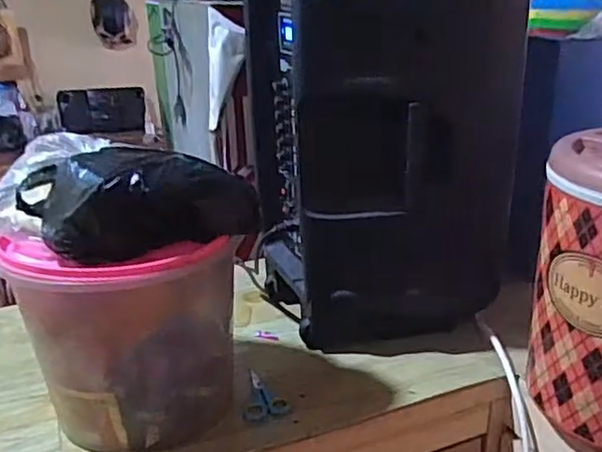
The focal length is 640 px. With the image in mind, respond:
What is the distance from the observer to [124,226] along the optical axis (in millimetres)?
656

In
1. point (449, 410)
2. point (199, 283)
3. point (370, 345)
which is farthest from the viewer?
point (370, 345)

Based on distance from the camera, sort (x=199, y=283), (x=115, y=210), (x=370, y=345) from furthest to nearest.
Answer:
(x=370, y=345) → (x=199, y=283) → (x=115, y=210)

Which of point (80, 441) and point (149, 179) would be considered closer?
point (149, 179)

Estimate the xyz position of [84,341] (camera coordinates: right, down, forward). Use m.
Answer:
(-0.227, 0.124, 0.688)

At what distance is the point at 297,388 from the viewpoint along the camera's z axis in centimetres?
83.7

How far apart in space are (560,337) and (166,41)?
1.166 m

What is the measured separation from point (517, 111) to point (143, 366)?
0.563m

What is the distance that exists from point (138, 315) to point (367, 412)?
1.012 feet

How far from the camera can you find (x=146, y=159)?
2.303ft

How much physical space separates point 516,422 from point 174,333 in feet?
1.518

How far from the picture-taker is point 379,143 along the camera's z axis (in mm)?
791

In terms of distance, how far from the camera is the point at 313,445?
0.763 m

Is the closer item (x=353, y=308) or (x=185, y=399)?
(x=185, y=399)

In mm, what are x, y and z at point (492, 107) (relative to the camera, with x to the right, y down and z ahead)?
(245, -149, 805)

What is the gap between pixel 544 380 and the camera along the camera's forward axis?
72.2 cm

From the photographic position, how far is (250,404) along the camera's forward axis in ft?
2.644

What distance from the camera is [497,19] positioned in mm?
774

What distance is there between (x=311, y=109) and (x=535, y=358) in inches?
15.93

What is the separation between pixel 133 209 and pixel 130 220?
1.2cm

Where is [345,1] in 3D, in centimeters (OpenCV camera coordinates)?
(5.3, -25.1, 73.8)

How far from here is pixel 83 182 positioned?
2.157 ft
